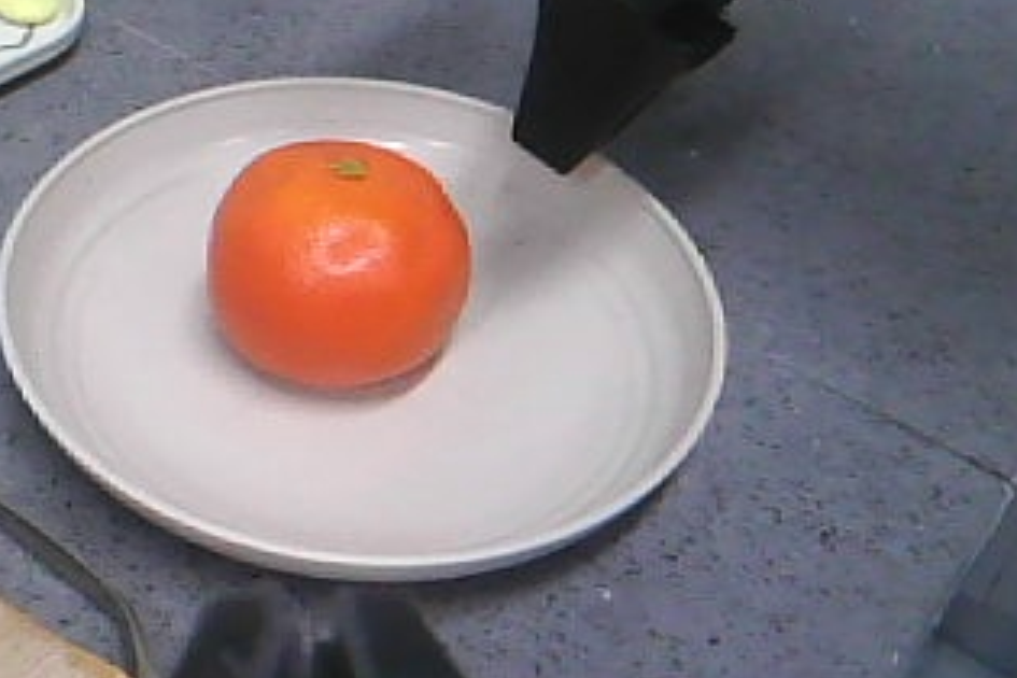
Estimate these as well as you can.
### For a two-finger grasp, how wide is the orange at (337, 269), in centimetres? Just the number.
7.0

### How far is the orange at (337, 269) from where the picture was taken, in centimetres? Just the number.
40.3

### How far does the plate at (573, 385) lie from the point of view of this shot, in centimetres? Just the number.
44.5

